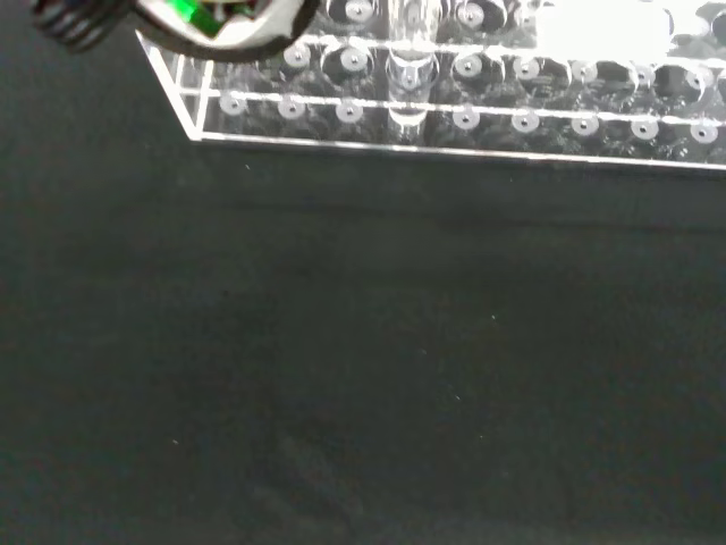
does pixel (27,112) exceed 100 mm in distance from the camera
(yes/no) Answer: yes
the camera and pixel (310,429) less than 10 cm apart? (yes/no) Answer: no
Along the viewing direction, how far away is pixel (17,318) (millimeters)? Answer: 264
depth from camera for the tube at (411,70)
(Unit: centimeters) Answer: 25.7
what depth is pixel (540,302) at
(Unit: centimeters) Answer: 26.8
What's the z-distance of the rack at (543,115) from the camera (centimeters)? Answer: 28.3
